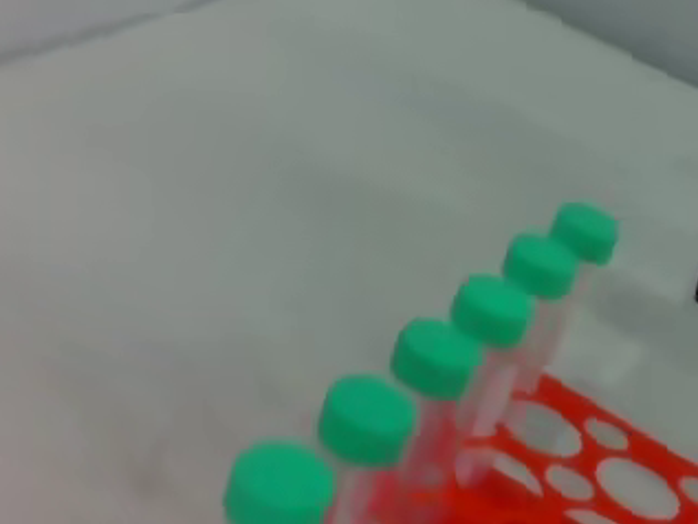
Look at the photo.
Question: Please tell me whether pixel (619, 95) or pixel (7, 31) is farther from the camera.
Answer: pixel (619, 95)

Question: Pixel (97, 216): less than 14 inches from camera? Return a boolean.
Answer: false

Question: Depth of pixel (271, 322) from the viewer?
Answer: 20.7 inches

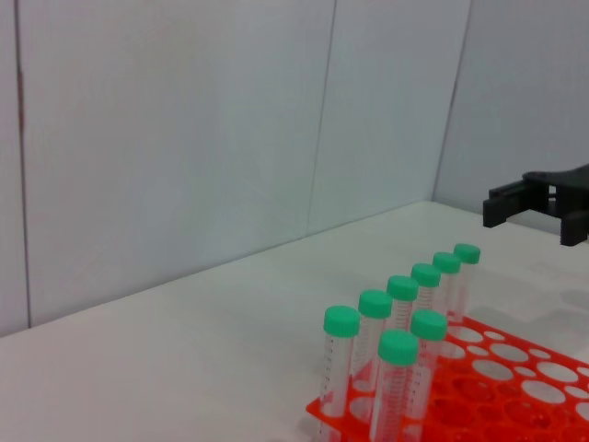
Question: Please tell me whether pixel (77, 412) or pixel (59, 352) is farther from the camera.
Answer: pixel (59, 352)

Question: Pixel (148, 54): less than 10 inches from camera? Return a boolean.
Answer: false

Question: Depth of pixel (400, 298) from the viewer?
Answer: 15.0 inches

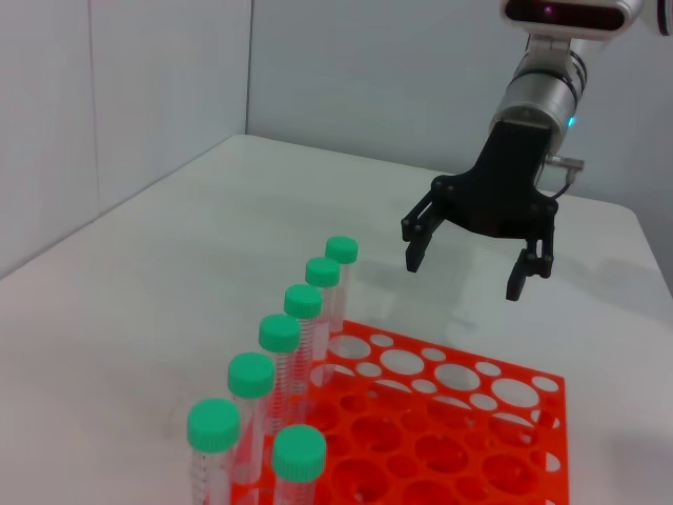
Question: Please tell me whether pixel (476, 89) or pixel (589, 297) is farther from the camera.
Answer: pixel (476, 89)

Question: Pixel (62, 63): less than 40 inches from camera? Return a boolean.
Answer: true

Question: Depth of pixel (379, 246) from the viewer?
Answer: 27.0 inches

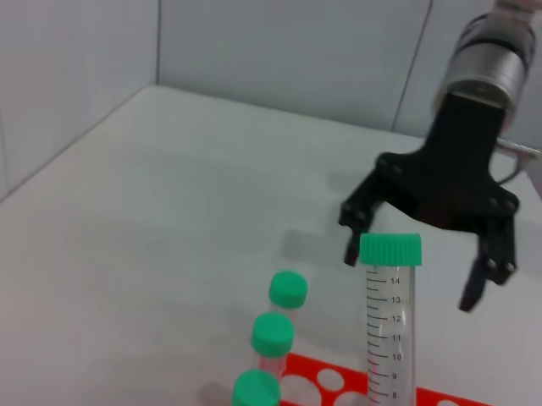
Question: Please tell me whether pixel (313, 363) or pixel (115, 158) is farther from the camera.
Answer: pixel (115, 158)

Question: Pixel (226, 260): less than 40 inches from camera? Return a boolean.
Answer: true

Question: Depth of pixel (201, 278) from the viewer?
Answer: 17.8 inches

